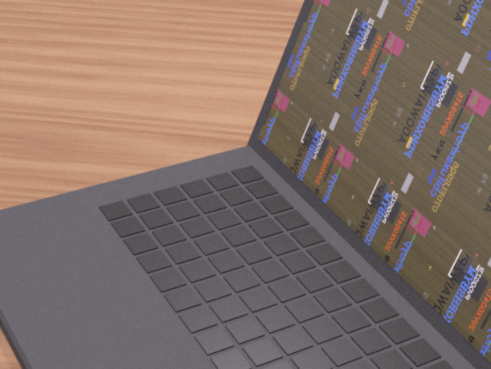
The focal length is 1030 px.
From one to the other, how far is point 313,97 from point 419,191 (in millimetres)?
114

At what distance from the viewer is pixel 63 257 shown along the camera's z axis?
0.609m

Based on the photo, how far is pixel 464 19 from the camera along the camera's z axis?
0.568 metres

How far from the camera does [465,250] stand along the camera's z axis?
556 millimetres

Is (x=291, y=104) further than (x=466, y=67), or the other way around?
(x=291, y=104)

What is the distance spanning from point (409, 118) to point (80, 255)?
0.684 ft

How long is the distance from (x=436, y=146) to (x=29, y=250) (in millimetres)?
245

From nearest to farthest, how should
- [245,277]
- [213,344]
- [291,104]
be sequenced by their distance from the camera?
[213,344] → [245,277] → [291,104]

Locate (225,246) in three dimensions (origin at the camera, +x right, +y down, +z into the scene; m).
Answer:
(-0.012, 0.037, 0.623)

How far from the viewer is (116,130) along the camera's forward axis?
75.3cm

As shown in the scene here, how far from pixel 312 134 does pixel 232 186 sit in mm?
63

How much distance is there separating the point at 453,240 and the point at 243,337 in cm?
12.6

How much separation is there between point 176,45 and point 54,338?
378 millimetres

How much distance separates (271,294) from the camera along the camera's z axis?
0.590 meters

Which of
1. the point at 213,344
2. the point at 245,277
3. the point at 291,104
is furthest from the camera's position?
the point at 291,104

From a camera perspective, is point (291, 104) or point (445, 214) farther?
point (291, 104)

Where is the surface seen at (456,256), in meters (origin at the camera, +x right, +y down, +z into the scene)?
(0.114, 0.039, 0.561)

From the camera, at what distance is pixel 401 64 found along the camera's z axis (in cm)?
60.4

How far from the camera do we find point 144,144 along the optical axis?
0.739 metres

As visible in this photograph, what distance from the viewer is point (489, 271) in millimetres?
543

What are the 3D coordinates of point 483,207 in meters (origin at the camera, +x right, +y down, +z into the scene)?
(0.126, 0.012, 0.548)

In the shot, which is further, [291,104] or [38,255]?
[291,104]

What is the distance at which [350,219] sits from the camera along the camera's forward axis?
0.632 metres
